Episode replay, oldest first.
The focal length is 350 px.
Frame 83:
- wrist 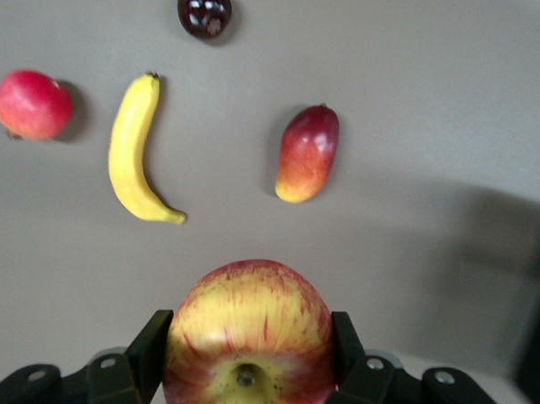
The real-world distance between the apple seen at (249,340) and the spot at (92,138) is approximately 432 millimeters.
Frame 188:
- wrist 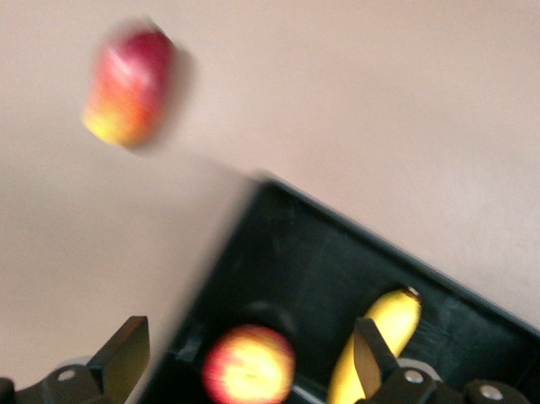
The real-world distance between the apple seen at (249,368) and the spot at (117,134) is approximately 252 millimeters.
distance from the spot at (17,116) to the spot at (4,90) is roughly 34 millimeters
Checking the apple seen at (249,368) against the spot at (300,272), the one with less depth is the apple seen at (249,368).
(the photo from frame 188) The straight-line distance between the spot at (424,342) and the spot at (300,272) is 142 millimeters.
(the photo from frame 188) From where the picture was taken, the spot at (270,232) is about 362 millimeters away.
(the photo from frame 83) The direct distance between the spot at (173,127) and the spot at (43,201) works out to 213 millimeters.
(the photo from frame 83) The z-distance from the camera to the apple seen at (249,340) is 121 millimeters.
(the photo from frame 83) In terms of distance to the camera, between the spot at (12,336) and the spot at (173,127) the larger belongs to the spot at (12,336).
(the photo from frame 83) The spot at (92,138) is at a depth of 463 millimeters.
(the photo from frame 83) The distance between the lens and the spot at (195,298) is 133 millimeters.
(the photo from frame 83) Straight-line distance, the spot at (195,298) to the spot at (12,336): 563 millimeters.
